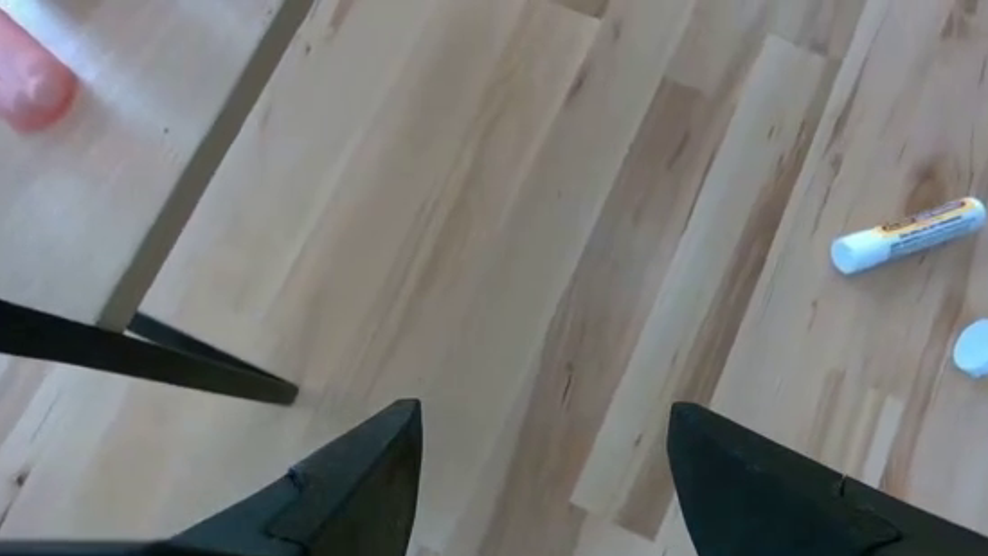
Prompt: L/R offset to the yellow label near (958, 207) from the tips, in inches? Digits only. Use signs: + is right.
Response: 8.4

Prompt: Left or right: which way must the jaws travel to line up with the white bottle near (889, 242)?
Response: right

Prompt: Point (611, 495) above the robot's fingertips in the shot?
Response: no

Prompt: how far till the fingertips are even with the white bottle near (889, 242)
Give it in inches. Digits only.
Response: 7.2

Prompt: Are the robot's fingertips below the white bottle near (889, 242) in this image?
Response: yes

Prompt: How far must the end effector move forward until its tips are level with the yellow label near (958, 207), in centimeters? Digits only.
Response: 19.1

